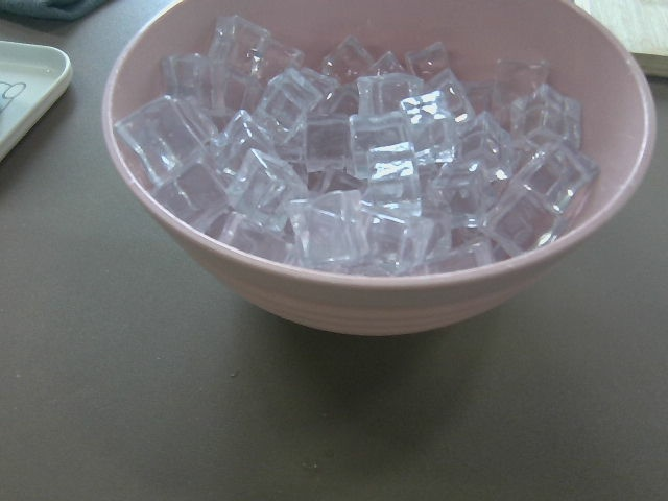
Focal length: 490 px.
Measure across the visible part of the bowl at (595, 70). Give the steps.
True span ≈ 16.5 cm
Edges: (116, 167), (646, 167)
Span in pixels = 646 - 116 = 530 px
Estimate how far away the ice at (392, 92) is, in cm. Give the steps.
True span ≈ 2.9 cm
Edges: (359, 95), (421, 91)
Span in pixels = sqrt((421 - 359)^2 + (95 - 91)^2) = 62 px
Depth = focal length * true span / span in pixels = 490 * 2.9 / 62 = 22.9 cm
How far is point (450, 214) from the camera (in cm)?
19.8
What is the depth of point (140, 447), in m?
0.196
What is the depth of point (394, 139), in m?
0.211
